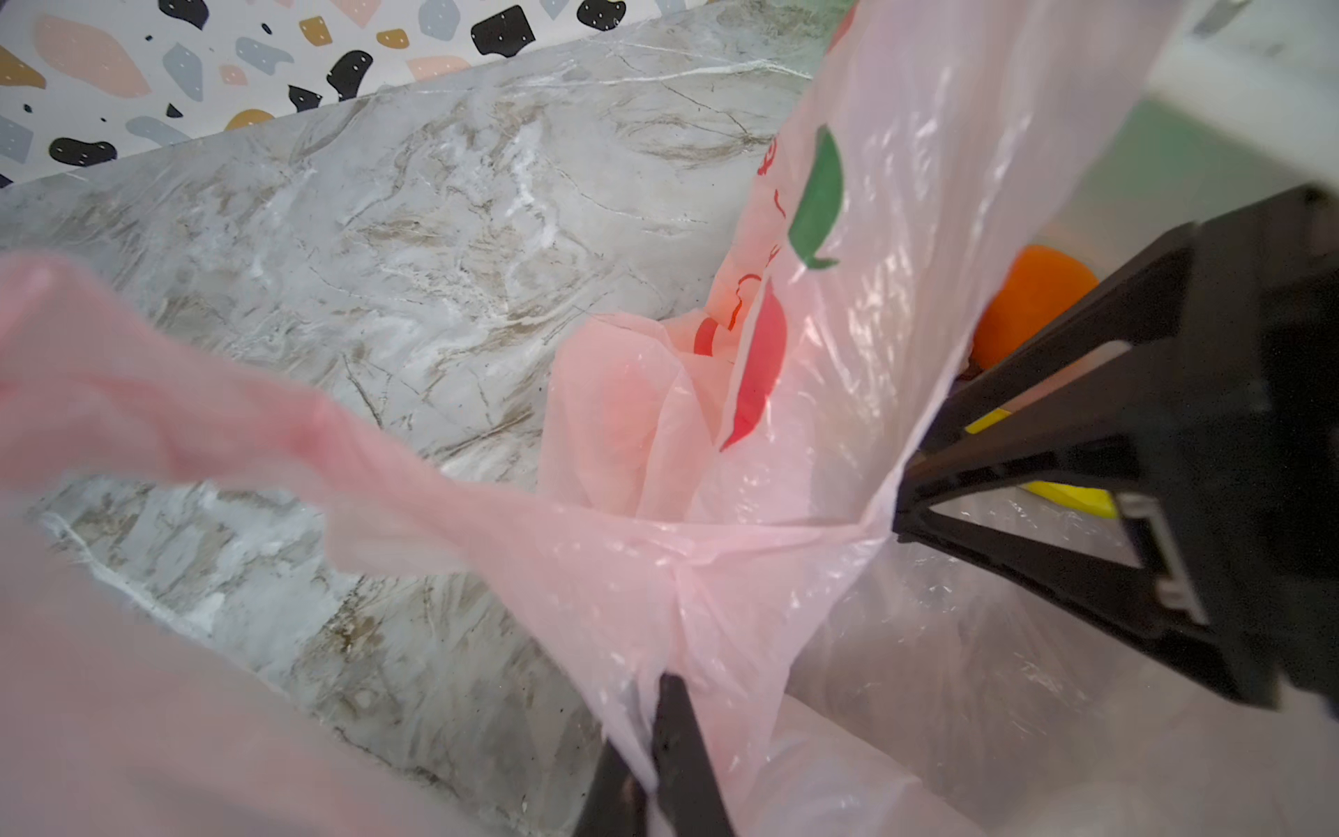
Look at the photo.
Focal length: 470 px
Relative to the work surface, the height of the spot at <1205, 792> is 0.0 cm.
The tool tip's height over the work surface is 12.4 cm.
